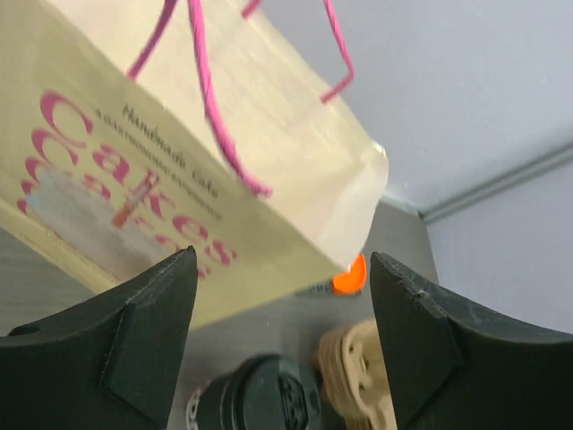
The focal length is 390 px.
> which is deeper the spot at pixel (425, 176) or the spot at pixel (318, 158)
the spot at pixel (425, 176)
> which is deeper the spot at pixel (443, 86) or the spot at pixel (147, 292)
the spot at pixel (443, 86)
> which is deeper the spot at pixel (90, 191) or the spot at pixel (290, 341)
the spot at pixel (290, 341)
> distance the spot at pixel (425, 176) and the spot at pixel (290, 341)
17.2 inches
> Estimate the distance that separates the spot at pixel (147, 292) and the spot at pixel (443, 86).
21.9 inches
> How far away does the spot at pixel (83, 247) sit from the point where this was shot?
12.1 inches
